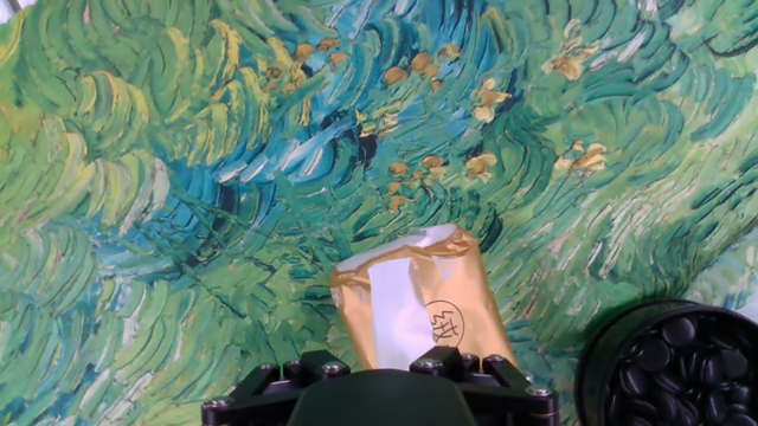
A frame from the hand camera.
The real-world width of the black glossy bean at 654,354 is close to 1.9 cm.
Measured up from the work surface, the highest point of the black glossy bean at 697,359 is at 4.2 cm.
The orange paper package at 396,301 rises 8.8 cm from the work surface.
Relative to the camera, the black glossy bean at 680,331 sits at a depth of 34.1 cm.
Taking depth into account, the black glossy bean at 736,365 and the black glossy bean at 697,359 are 2.6 cm apart.
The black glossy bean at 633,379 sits 33.6 cm from the camera.
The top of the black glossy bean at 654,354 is 4.3 cm above the work surface.
